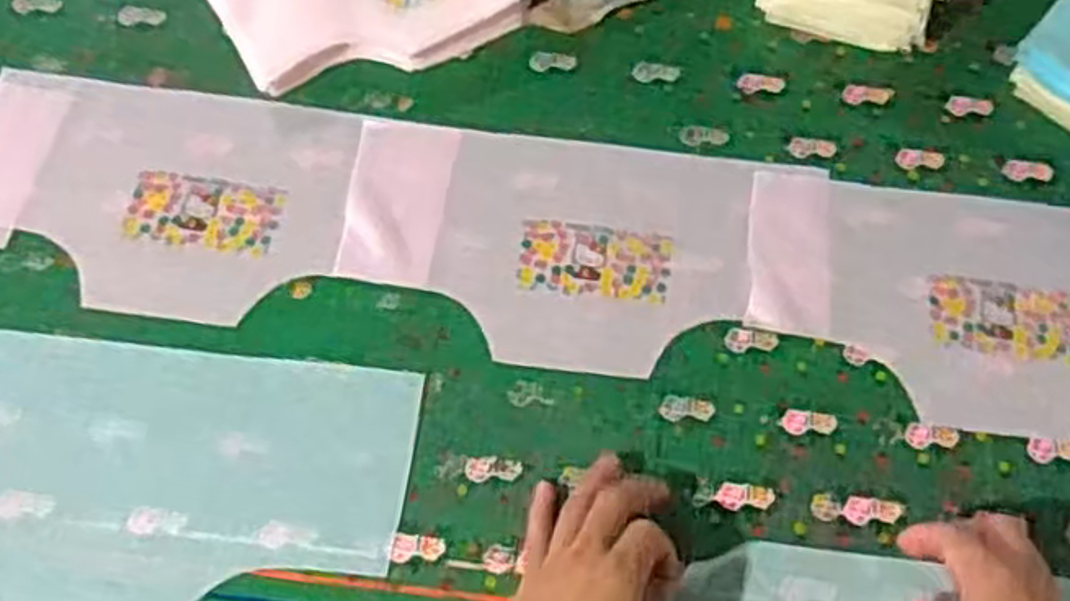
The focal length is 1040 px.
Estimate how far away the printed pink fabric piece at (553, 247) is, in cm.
69.9
